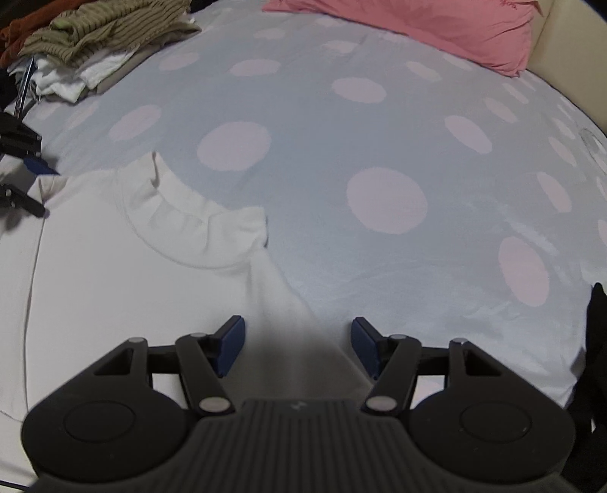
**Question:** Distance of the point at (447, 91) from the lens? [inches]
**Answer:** The depth is 13.3 in.

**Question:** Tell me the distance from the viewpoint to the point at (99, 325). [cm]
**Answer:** 16.0 cm, roughly.

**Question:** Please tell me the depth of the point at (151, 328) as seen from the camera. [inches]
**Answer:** 6.4 in, roughly.

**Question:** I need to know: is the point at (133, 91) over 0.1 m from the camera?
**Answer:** yes

